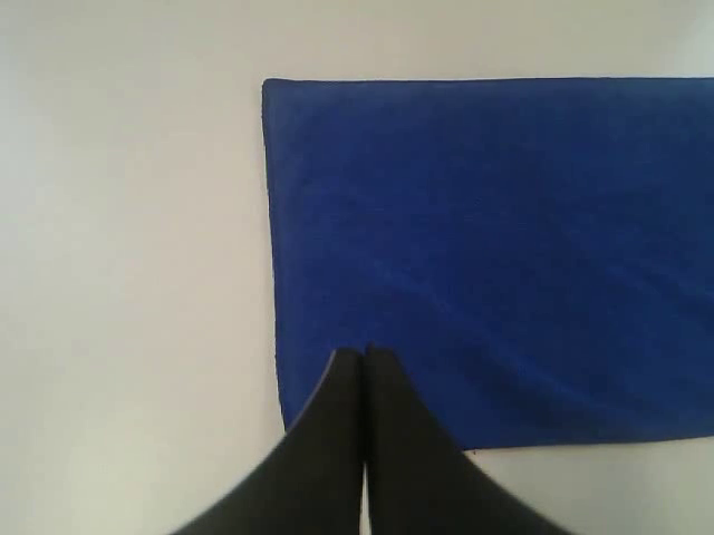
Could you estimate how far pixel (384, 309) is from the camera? 34.3 cm
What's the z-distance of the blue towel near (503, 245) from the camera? 37.2 cm
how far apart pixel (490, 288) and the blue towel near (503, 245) 3.5 cm
